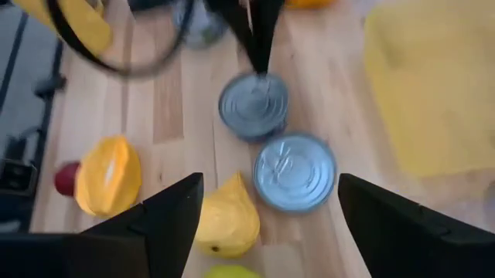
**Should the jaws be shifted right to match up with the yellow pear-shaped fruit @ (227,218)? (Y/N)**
N.

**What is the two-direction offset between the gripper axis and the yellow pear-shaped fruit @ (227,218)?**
3.0 centimetres left, 9.5 centimetres down.

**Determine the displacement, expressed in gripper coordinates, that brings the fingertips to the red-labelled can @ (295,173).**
3.8 centimetres right, 6.9 centimetres down, 13.9 centimetres forward.

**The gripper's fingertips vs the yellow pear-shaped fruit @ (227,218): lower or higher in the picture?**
Higher.

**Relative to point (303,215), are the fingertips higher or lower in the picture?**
Higher.

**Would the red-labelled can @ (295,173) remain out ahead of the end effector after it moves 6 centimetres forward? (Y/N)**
Y.

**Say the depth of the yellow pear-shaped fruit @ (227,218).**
23.5 centimetres.

